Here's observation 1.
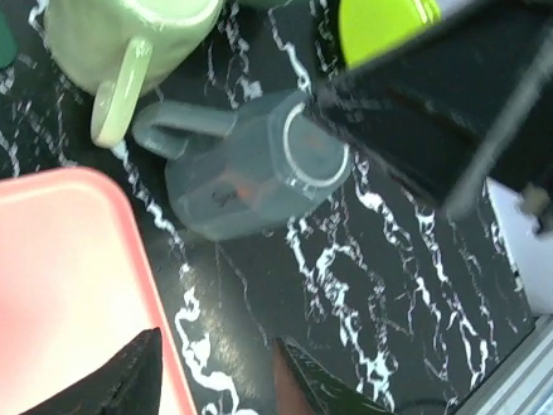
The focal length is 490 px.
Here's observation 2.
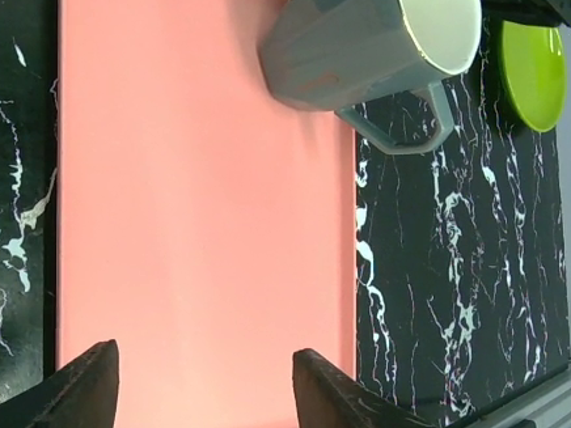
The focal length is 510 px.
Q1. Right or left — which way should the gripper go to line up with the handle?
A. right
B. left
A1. A.

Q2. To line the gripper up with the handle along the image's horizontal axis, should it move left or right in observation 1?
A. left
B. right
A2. A.

